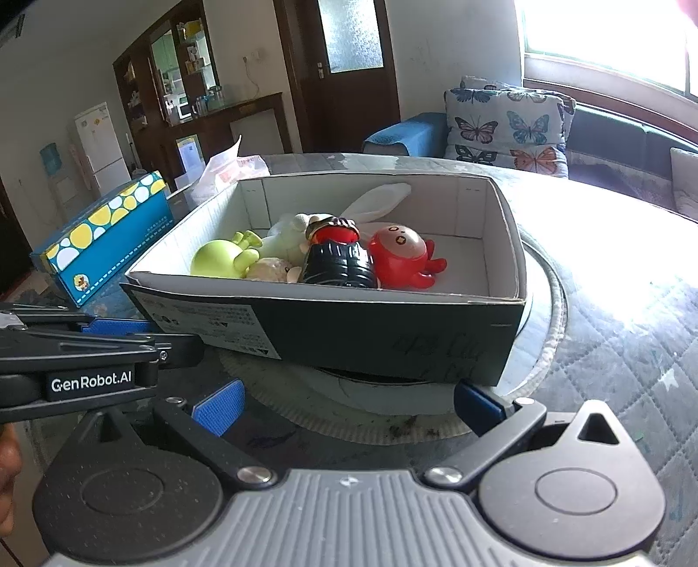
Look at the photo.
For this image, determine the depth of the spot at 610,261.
About 253 mm from the camera.
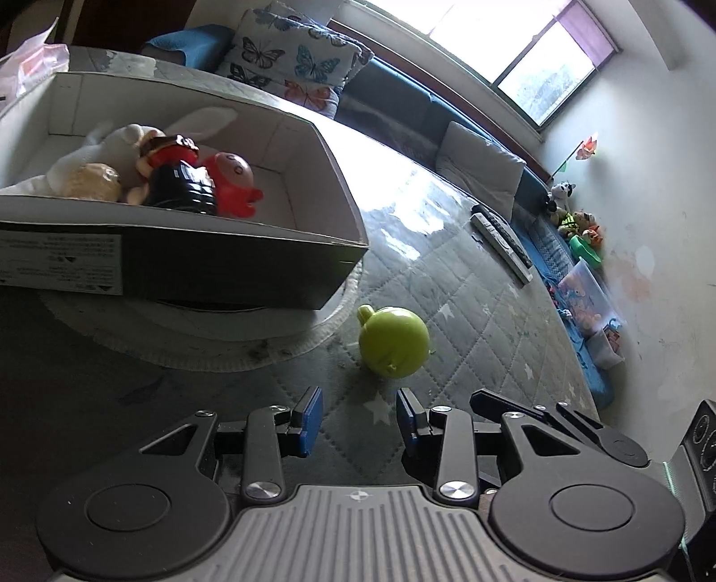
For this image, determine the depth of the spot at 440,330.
About 318 mm from the camera.
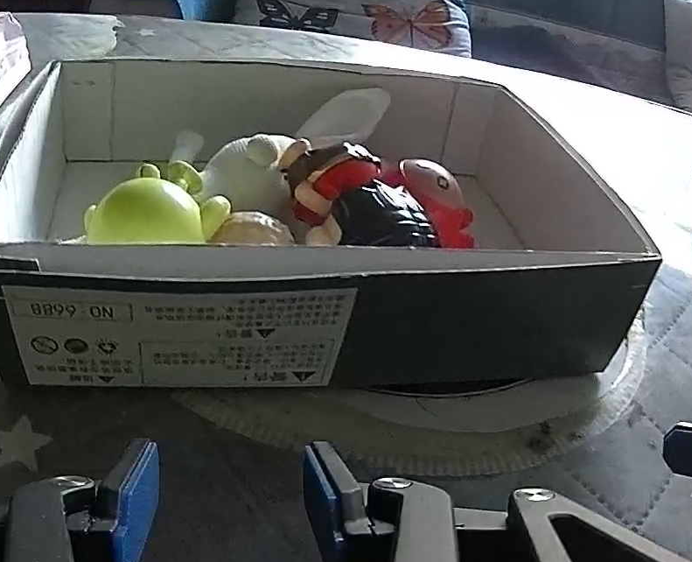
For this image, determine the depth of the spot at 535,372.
About 289 mm from the camera.
